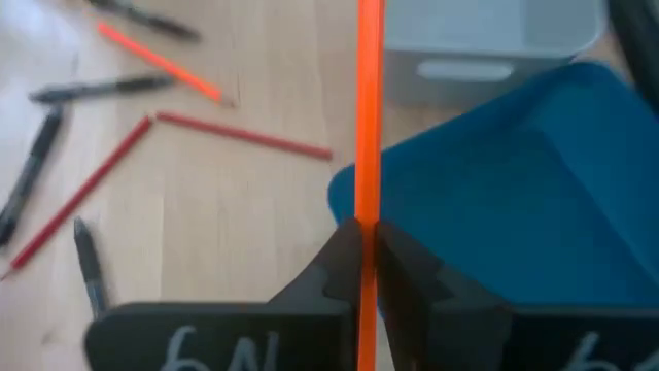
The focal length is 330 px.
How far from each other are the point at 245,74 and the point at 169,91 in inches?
2.83

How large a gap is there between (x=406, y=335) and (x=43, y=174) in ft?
1.157

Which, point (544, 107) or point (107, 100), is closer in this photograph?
point (544, 107)

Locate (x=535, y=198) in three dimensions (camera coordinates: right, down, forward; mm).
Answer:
(152, 10, 244)

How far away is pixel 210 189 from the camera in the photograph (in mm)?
273

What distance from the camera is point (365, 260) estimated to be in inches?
3.62

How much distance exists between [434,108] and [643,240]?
0.167m

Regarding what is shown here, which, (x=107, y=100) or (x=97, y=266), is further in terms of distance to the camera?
(x=107, y=100)

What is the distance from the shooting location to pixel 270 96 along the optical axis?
0.291m

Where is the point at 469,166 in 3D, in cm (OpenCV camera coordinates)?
(10.7, -1.4, 25.6)

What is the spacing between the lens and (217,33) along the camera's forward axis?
31.3cm

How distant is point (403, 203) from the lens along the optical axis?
253 millimetres

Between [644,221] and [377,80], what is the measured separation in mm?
228

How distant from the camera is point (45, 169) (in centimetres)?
29.3

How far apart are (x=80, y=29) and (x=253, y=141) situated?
228 mm

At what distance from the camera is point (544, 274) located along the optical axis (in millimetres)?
231

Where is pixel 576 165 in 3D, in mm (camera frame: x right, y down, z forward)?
(180, -14, 241)

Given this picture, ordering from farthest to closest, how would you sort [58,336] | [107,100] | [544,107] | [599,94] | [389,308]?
[107,100] > [58,336] > [544,107] > [599,94] > [389,308]

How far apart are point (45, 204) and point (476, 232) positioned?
0.354m

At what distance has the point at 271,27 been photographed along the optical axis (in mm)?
309

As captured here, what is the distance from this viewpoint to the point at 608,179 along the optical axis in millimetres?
226

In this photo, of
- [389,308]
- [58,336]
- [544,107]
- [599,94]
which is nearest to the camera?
[389,308]

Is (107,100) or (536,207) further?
(107,100)
